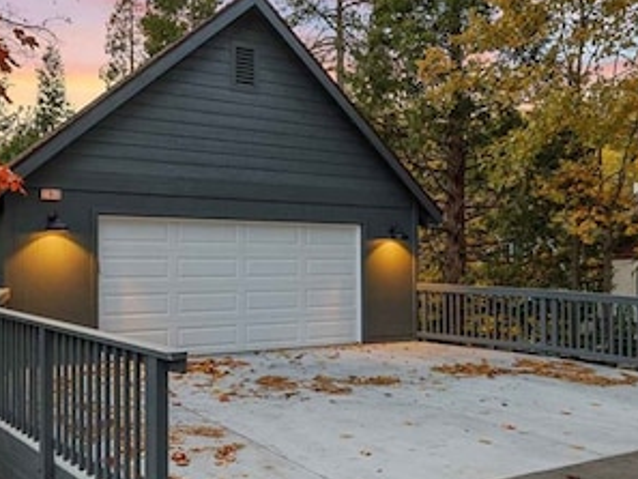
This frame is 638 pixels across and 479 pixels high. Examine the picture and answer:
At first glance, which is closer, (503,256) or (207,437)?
(207,437)

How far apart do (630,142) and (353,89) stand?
18.2 feet

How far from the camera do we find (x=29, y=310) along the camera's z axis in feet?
24.4

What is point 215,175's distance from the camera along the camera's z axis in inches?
359

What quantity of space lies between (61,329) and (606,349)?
698 centimetres

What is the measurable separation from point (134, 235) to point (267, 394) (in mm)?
3070

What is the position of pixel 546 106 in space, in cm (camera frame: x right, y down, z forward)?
(313, -187, 1013)

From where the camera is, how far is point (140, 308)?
841cm

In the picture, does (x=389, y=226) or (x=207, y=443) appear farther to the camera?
(x=389, y=226)

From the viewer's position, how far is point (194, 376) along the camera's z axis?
24.2 feet

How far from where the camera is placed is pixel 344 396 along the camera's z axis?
6.61m

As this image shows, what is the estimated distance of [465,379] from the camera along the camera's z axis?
768 cm

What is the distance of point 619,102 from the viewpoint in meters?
9.82

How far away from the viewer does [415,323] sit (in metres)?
11.2

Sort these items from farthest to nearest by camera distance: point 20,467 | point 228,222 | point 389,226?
point 389,226
point 228,222
point 20,467

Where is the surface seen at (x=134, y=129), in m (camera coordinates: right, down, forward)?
(-2.38, -1.40, 8.39)

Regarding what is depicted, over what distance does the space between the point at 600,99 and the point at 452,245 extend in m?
4.43

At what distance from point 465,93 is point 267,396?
7.88 meters

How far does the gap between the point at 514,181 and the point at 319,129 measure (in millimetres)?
4090

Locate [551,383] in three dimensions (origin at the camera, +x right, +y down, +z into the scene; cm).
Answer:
(238, 152, 751)

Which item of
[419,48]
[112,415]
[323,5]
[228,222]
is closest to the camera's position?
[112,415]

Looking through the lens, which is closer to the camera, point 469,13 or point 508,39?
point 508,39

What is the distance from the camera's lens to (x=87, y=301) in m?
7.90
